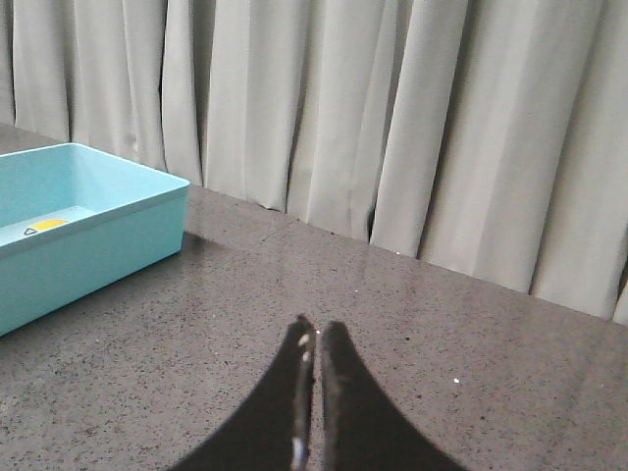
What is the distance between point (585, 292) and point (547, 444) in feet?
0.97

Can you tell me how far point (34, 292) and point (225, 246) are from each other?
0.888 feet

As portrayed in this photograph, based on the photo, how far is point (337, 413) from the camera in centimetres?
7.7

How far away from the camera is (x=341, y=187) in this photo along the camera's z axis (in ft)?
2.48

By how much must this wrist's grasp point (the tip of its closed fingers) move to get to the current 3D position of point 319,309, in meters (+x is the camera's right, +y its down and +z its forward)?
(0.001, 0.072, 0.475)

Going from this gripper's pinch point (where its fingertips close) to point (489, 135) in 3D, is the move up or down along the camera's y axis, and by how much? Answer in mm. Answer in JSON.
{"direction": "up", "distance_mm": 152}

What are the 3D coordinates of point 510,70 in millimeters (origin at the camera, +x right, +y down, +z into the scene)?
(242, -195, 607)

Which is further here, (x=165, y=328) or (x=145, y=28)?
(x=145, y=28)

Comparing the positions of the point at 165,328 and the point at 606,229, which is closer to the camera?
the point at 165,328

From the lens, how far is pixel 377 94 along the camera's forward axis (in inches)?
27.07

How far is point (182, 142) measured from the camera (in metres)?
0.90

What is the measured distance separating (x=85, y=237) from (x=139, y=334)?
118 millimetres

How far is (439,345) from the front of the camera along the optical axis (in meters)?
0.55

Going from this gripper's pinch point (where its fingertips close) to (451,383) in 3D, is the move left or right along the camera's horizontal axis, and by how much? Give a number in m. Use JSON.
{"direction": "right", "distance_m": 0.138}

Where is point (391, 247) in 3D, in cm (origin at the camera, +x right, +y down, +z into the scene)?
(11.7, 3.6, 76.6)

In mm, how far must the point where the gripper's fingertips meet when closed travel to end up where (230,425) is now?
47

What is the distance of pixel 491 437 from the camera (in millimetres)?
439

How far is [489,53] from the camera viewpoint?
0.62m

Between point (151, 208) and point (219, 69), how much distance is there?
1.058 feet

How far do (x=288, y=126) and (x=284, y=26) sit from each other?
149mm

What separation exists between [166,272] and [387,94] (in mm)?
390

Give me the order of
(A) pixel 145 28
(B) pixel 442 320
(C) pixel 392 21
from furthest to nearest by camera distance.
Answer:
1. (A) pixel 145 28
2. (C) pixel 392 21
3. (B) pixel 442 320

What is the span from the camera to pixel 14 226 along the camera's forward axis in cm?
68.3

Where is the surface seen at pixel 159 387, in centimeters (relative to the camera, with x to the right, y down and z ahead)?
(-14.5, 14.9, 44.4)

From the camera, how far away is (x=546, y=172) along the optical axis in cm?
63.3

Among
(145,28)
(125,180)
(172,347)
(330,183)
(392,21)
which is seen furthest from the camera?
(145,28)

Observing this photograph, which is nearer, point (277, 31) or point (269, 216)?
point (277, 31)
